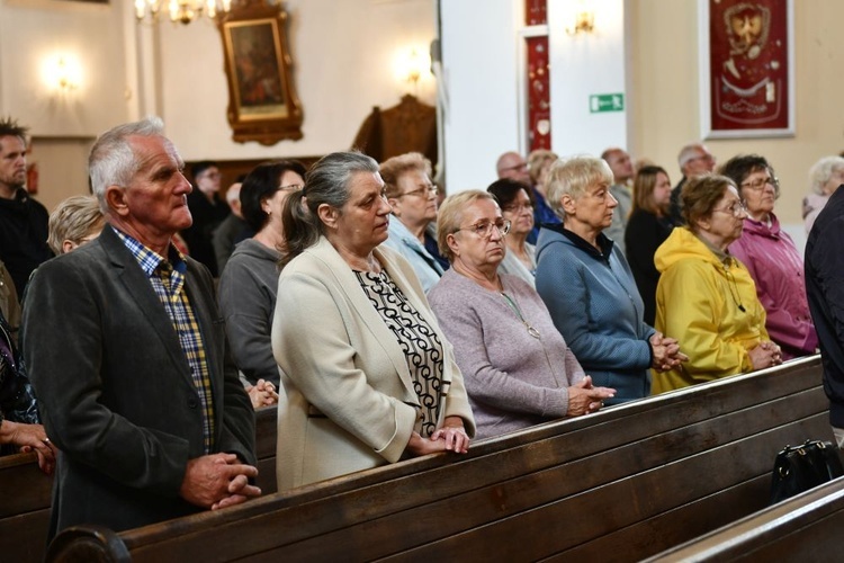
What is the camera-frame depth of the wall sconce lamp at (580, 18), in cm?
936.7
